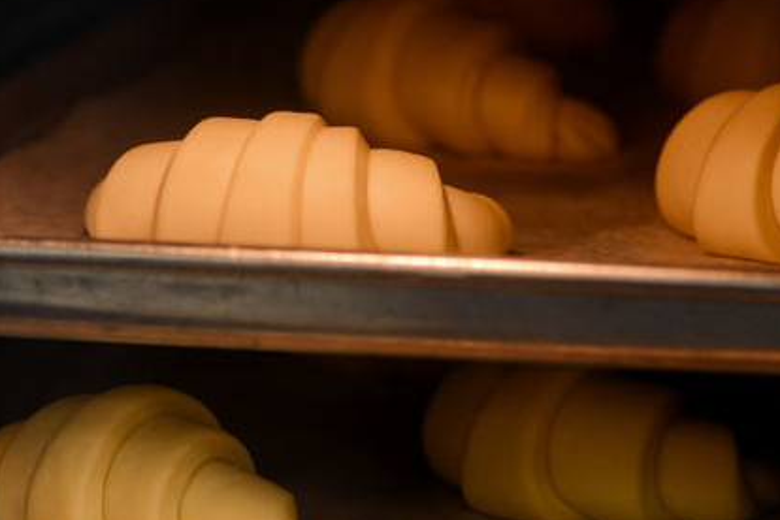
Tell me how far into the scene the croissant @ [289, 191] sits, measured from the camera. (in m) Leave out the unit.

0.827

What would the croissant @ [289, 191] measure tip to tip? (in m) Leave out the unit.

0.130

